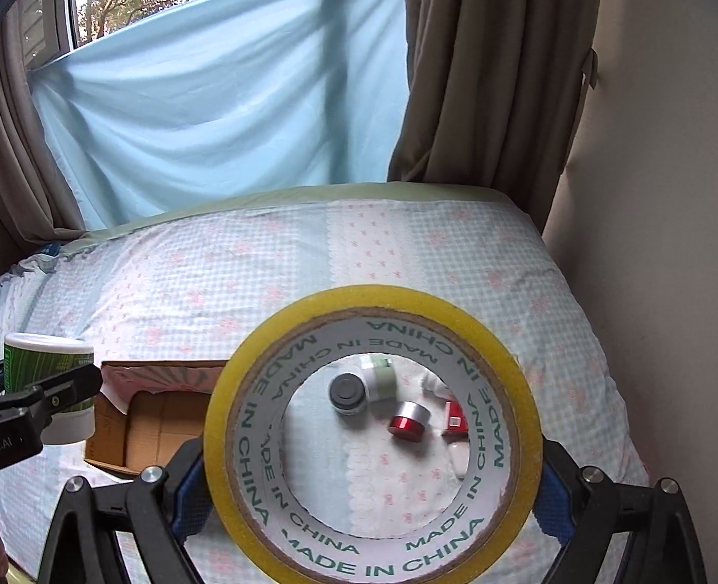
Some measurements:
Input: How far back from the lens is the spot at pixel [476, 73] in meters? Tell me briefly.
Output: From the viewpoint of this photo, the spot at pixel [476, 73] is 0.563 m away.
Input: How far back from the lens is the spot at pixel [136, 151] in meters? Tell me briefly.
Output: From the viewpoint of this photo, the spot at pixel [136, 151] is 0.810 m away.
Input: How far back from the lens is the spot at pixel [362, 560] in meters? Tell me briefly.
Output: From the viewpoint of this photo, the spot at pixel [362, 560] is 0.070 m away.
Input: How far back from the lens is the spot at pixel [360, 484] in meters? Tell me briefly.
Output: From the viewpoint of this photo, the spot at pixel [360, 484] is 0.374 m away.
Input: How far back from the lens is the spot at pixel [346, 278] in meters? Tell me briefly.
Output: From the viewpoint of this photo, the spot at pixel [346, 278] is 0.601 m away.
